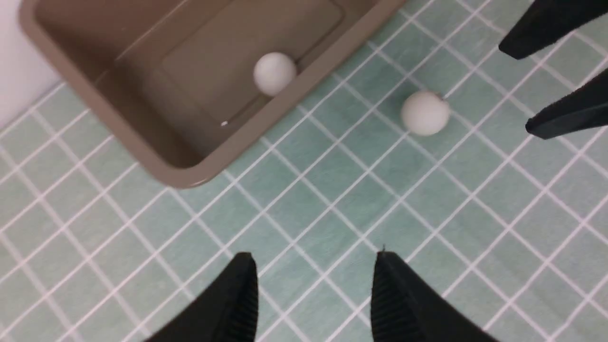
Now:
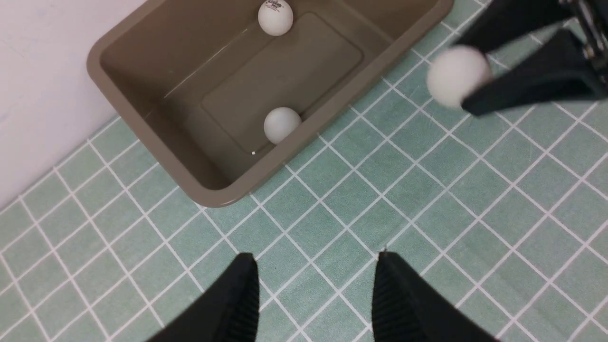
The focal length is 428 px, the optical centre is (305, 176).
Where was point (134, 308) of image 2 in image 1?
[97, 295]
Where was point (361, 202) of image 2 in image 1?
[346, 178]
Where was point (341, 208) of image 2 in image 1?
[324, 184]
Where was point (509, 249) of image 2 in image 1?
[505, 227]
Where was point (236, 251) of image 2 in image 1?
[210, 234]
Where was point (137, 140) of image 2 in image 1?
[87, 109]
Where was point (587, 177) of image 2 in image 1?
[586, 151]
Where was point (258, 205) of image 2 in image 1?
[232, 182]
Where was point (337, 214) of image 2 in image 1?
[320, 192]
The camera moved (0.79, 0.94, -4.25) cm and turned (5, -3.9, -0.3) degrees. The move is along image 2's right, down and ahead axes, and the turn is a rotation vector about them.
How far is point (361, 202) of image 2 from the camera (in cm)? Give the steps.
In image 1: (346, 178)
Lens distortion: small
With the camera's turn undone = (346, 178) rotated by (-5, 3.9, 0.3) degrees = (376, 216)
Disparity in x = 376 - 361 = 15 px
Pixels from centre = 376 - 305 = 71 px
Depth = (focal length × move right - pixels from centre × move ahead) / disparity = (428 × 0.79 - 71 × (-4.25)) / 15 = (338.12 - (-301.75)) / 15 = 639.87 / 15 = 42.7 cm
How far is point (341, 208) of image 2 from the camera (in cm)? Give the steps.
In image 1: (324, 184)
Lens distortion: small
With the camera's turn undone = (324, 184) rotated by (-5, 3.9, 0.3) degrees = (353, 222)
Disparity in y = 222 - 208 = 14 px
Pixels from centre = 222 - 176 = 46 px
Depth = (focal length × move down - pixels from centre × move ahead) / disparity = (428 × 0.94 - 46 × (-4.25)) / 14 = (402.32 - (-195.5)) / 14 = 597.82 / 14 = 42.7 cm
